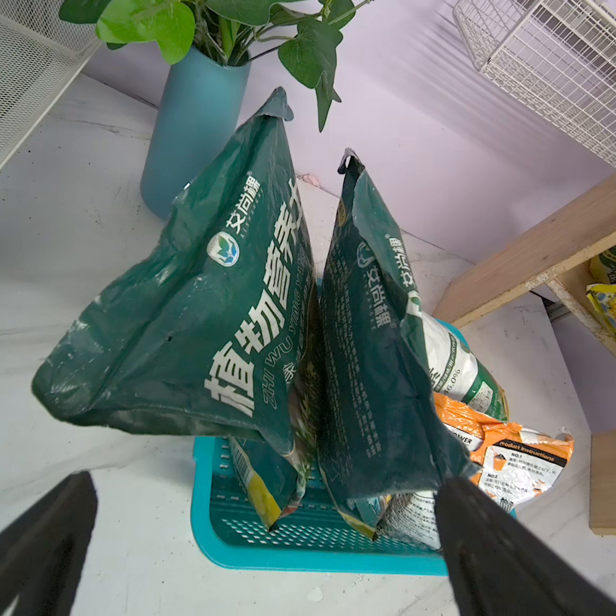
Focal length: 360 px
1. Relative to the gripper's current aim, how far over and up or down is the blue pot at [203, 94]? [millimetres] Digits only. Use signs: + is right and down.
-70, -94
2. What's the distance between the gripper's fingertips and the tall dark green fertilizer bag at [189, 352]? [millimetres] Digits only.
81
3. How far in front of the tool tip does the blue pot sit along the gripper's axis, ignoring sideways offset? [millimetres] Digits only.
333
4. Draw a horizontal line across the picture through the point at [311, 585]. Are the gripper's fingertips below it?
no
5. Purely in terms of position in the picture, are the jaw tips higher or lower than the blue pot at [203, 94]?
lower
